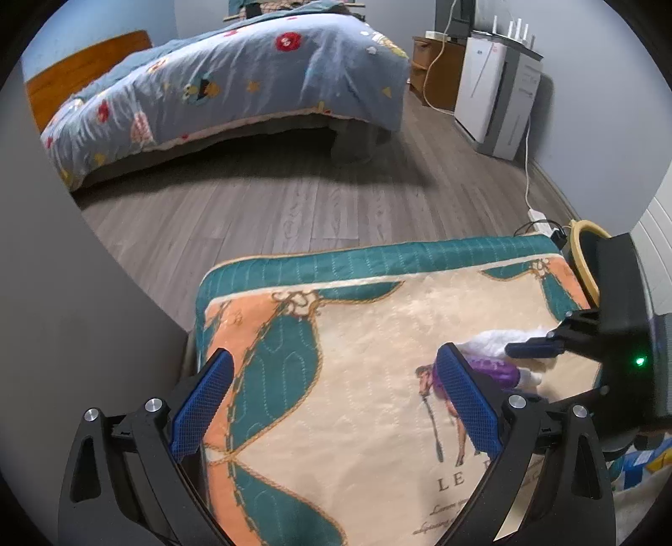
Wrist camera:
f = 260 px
Prompt: Depth difference? pixel <182, 112> vs. pixel <245, 338>. Report lengths in cm.
Response: 39.9 centimeters

Prompt: Say whether pixel <461, 343> is located less than 10 centimeters from the camera that shot this. Return a boolean.
Response: false

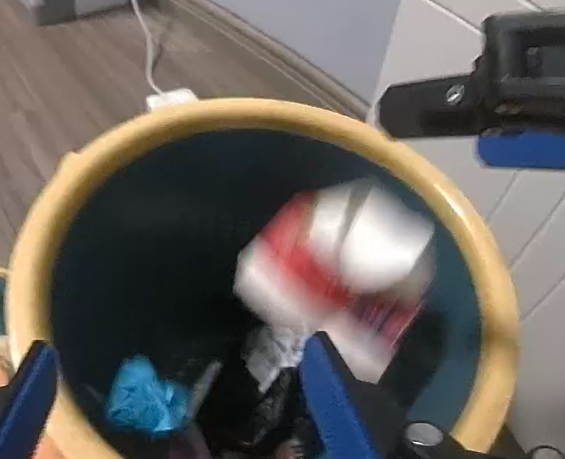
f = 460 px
Prompt: Depth difference? pixel <7, 252> vs. pixel <23, 345>. Report lengths in cm.
Response: 31.9 centimeters

Prompt: Say whether pixel <423, 71> is located less than 20 centimeters from the camera that shot this. Return a boolean.
Response: false

